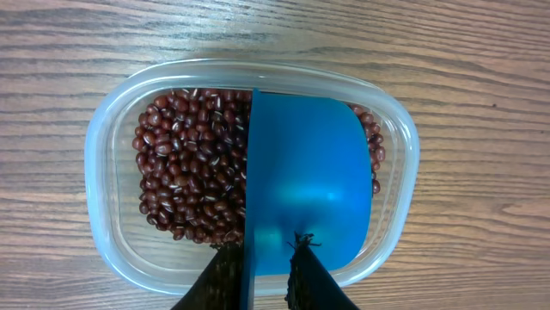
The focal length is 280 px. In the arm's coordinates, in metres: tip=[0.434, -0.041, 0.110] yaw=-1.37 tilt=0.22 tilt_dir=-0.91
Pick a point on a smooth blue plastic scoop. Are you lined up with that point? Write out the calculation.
Smooth blue plastic scoop: at (305, 172)
Spot straight below the gripper: (271, 253)
Gap right in the picture ~ 0.014 m
Gap up in the picture ~ 0.025 m
Picture right, in the arm's axes = (cos(yaw), sin(yaw)) = (cos(-1.37), sin(-1.37)) = (0.199, -0.980)
Picture up, in the arm's axes = (-sin(yaw), cos(yaw)) = (0.980, 0.199)
Move = gap right * picture right + gap up * picture up = 0.014 * (0.199, -0.980) + 0.025 * (0.980, 0.199) = (0.027, -0.009) m
New position = tip + move = (0.434, -0.041) + (0.027, -0.009) = (0.461, -0.050) m
Distance to move = sqrt(0.027**2 + (-0.009)**2) = 0.028 m
Lined up (within 0.02 m)? 0.028 >= 0.02, so no
